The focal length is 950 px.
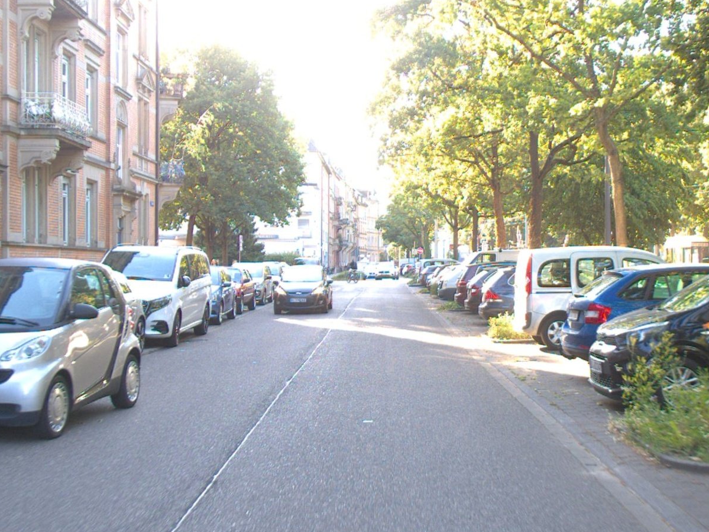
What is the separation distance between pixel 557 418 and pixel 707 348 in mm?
1631

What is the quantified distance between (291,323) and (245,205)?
94.9 feet

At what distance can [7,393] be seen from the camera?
8.41m

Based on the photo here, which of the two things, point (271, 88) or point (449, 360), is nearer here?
point (449, 360)

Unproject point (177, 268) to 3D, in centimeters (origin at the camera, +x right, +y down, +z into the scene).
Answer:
(-356, 5, 1954)

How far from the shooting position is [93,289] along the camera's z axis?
390 inches

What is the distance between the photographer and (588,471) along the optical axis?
23.2 ft

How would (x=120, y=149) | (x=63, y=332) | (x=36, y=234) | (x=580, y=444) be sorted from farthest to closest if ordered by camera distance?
(x=120, y=149)
(x=36, y=234)
(x=63, y=332)
(x=580, y=444)

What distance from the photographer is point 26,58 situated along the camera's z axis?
26820mm

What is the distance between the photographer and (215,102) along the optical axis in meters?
53.4

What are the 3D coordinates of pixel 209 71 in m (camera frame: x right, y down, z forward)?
(-8.79, -11.26, 58.56)

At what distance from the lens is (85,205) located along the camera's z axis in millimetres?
31891

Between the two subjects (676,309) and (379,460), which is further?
(676,309)

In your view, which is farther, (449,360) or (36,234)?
(36,234)

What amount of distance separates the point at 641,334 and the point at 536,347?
27.4 ft

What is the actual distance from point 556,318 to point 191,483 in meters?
11.5

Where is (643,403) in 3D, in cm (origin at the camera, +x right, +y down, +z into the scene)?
(263, 119, 856)

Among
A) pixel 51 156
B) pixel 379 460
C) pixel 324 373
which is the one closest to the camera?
pixel 379 460

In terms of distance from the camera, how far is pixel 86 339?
9.32 metres

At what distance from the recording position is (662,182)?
158 feet

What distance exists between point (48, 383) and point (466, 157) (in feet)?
119

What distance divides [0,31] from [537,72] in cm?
1378

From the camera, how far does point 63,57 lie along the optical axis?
98.7 ft
